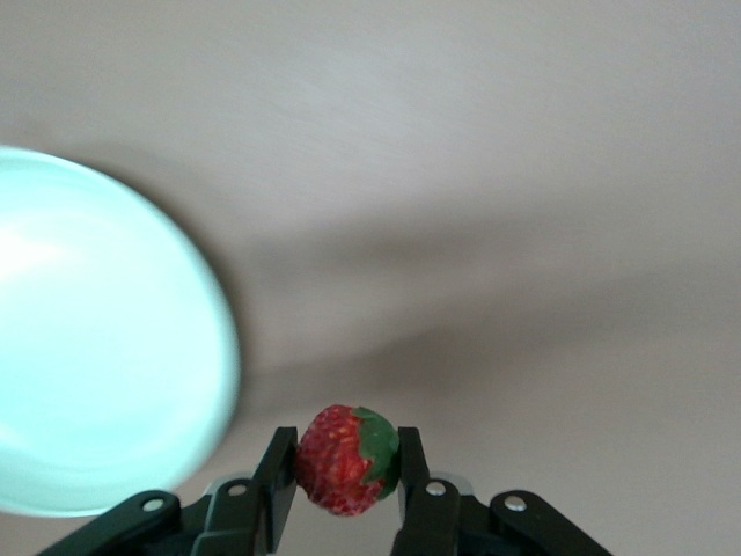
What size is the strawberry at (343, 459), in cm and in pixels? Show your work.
Real size ≈ 3.2 cm
Edge pixels: (295, 458), (397, 461)
Size in the image = √((397 - 295)² + (461 - 458)²) = 102 px
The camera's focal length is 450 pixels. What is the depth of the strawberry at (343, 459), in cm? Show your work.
Depth = focal length · real size / size in the image = 450 · 3.2 / 102 = 14.1 cm
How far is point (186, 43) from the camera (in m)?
0.22
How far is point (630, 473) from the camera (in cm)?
26.4
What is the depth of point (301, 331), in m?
0.25
